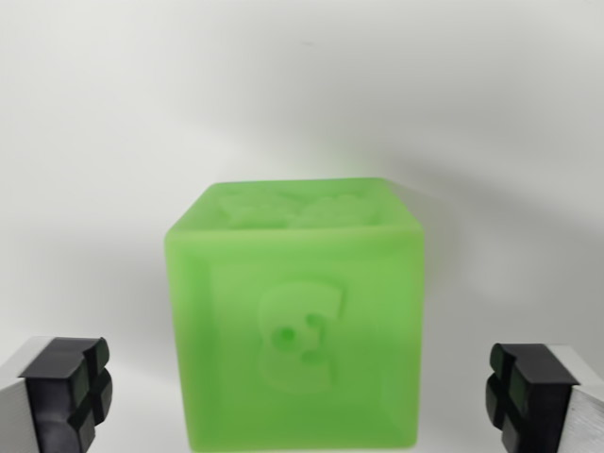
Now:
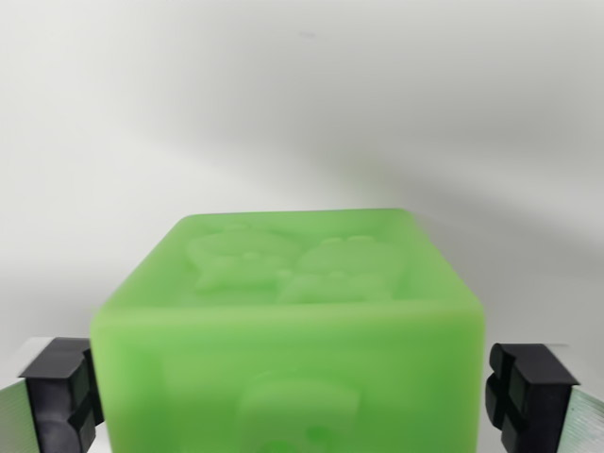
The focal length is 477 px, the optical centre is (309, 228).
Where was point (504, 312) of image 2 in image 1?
[460, 258]
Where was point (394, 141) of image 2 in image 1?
[373, 124]
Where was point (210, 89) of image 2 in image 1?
[236, 85]
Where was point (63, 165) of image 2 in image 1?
[124, 143]
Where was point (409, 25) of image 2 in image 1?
[384, 37]
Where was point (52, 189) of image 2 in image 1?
[115, 161]
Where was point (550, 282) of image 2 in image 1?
[496, 234]
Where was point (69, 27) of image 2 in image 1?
[131, 39]
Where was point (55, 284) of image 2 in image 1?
[115, 235]
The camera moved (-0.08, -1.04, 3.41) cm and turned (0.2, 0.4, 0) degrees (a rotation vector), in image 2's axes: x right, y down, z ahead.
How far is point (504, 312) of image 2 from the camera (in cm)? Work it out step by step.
Same point in image 1: (460, 258)
Lens distortion: small
With the camera's turn undone = (460, 258) rotated by (-0.2, -0.4, 0) degrees = (456, 260)
Disparity in y = 260 - 312 = -52 px
Pixels from centre = 260 - 228 = 32 px
Depth = (focal length * move down - pixels from centre * move ahead) / disparity = (477 * (-1.04) - 32 * 3.41) / (-52) = (-496.08 - 109.12) / (-52) = -605.2 / (-52) = 11.6 cm
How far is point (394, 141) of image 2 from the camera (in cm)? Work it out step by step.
Same point in image 1: (373, 124)
Lens distortion: small
With the camera's turn undone = (373, 124) rotated by (-0.2, -0.4, 0) degrees = (370, 126)
Disparity in x = 370 - 394 = -24 px
Pixels from centre = 370 - 309 = 61 px
Depth = (focal length * move right - pixels from centre * move ahead) / disparity = (477 * (-0.08) - 61 * 3.41) / (-24) = (-38.16 - 208.01) / (-24) = -246.17 / (-24) = 10.3 cm
